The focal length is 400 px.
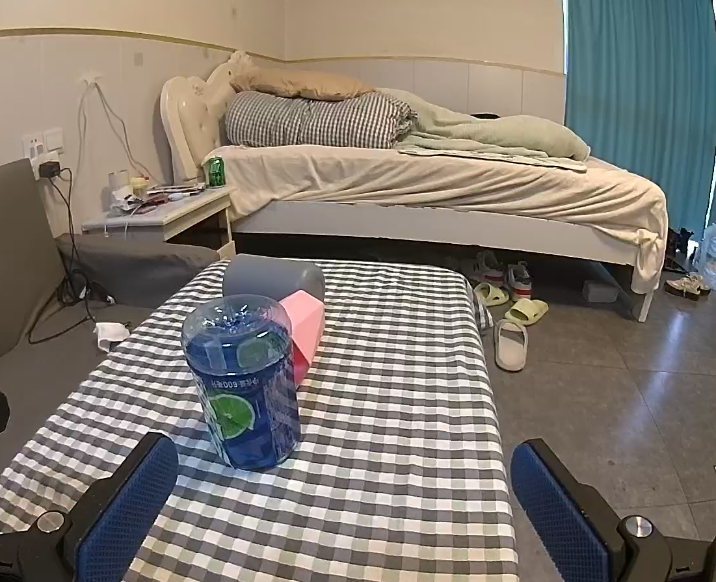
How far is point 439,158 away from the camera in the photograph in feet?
4.77

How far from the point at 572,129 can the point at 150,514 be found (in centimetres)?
324.0

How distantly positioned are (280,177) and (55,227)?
892 mm

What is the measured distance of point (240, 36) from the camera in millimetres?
2045

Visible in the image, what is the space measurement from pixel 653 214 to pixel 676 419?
0.80m

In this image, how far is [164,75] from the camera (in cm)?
146.3

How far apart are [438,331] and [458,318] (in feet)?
0.14

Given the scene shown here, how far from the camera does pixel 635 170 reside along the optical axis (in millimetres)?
2525

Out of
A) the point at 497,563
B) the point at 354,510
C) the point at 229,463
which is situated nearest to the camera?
the point at 497,563

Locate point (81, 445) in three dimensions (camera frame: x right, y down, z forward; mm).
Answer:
(-231, 125, 259)

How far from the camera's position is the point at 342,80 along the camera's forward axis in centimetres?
175.1

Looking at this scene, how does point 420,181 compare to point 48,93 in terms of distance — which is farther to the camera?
point 420,181

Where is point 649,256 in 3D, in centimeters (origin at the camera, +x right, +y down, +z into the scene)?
(118.1, -16.3, 131.4)

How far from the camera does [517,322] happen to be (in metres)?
1.45

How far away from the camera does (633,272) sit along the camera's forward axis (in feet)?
4.65

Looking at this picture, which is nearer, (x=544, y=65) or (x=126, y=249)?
(x=126, y=249)

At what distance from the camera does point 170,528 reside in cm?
20.6

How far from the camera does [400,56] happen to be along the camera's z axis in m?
2.57

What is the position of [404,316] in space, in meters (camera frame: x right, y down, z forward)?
(0.054, 0.029, 0.468)

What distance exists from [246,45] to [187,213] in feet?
5.19

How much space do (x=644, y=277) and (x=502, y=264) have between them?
25.81 inches

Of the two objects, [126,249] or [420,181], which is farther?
[420,181]

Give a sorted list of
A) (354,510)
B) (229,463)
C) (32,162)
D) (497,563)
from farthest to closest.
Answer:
(32,162), (229,463), (354,510), (497,563)
